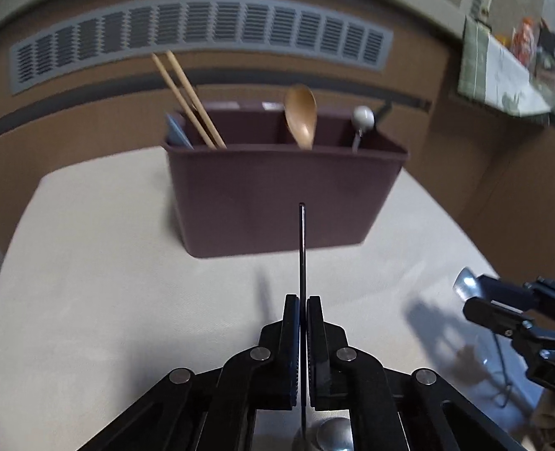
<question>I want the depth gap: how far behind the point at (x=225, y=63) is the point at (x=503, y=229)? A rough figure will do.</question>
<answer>Around 12 inches, I think.</answer>
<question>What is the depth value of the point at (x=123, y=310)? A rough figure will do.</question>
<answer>Approximately 7 inches.</answer>
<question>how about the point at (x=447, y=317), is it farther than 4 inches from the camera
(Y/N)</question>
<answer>Y</answer>
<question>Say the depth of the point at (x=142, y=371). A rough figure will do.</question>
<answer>That's 6 inches.</answer>
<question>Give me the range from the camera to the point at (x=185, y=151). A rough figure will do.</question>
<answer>I'd say 6 inches.</answer>
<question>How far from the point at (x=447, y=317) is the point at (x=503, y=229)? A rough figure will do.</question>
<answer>I get 27 inches.</answer>
